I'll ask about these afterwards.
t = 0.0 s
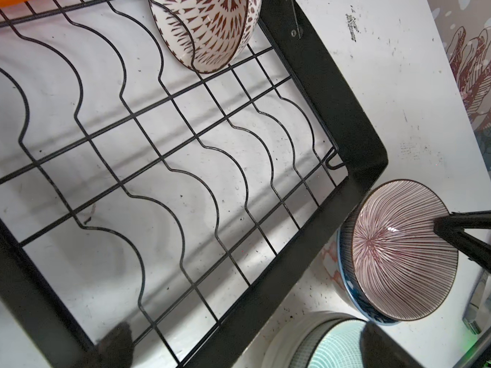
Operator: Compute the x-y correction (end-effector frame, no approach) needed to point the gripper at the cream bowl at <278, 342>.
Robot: 2.9 cm to the right, 9.8 cm down
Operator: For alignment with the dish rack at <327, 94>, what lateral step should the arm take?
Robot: 8.9 cm to the right
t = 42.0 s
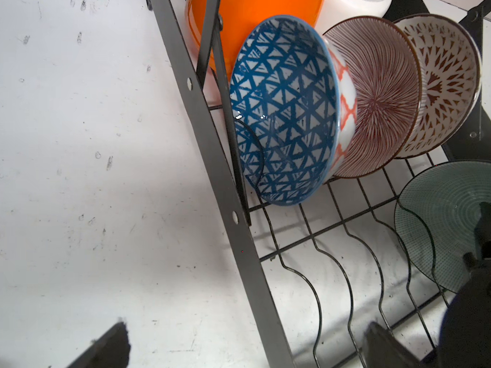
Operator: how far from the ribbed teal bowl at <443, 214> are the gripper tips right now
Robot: 23.6 cm
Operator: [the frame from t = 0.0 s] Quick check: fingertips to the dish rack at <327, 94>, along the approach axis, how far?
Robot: 20.4 cm
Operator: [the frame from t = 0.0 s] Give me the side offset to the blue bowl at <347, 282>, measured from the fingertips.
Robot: 9.0 cm to the right
